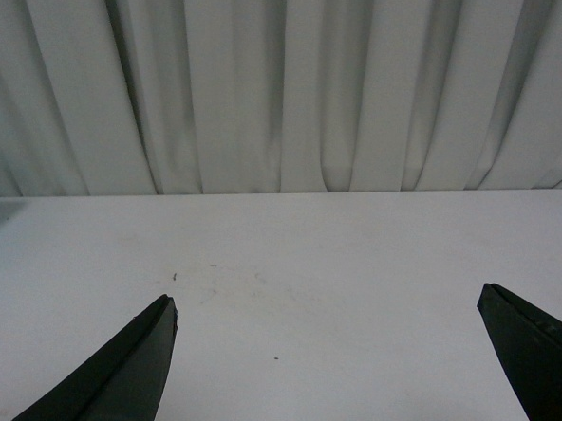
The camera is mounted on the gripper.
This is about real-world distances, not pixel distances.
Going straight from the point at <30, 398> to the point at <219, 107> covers 42 centimeters.
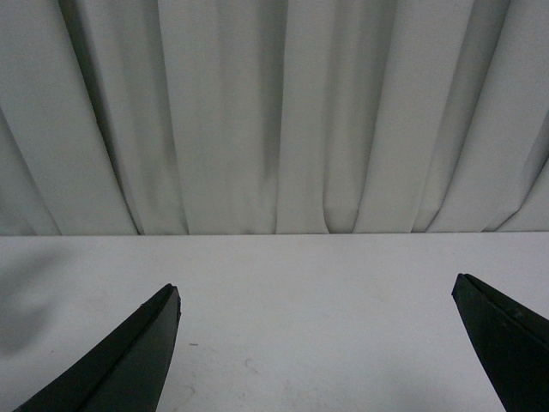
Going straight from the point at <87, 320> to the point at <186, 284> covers 13 centimeters.
